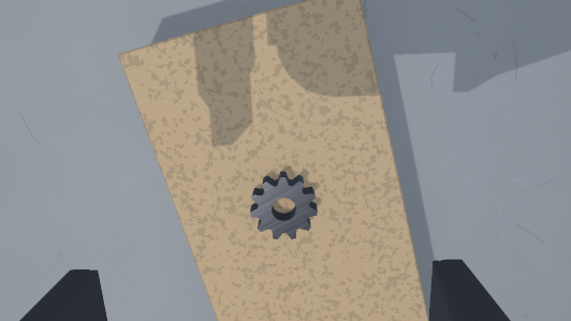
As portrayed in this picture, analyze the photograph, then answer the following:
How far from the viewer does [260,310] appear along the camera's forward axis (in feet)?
0.752

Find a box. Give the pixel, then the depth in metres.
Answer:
(311, 129), 0.204 metres

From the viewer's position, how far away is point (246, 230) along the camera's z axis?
0.217 m

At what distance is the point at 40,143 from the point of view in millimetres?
255

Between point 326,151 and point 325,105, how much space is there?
2.0cm

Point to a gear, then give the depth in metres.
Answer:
[278,218], 0.208 metres

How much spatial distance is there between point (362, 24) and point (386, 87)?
0.061 metres

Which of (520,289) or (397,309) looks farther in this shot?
(520,289)

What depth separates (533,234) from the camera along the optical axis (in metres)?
0.269

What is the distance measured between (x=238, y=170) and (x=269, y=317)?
7.7cm

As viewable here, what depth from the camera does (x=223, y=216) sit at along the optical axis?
0.216 m

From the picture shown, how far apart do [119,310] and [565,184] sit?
0.882ft

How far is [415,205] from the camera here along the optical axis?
0.867 feet

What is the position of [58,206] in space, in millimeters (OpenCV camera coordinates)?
(-127, 26, 265)

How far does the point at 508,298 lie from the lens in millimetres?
281

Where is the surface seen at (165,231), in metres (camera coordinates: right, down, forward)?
(-0.068, 0.040, 0.269)

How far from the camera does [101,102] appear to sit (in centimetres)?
24.9
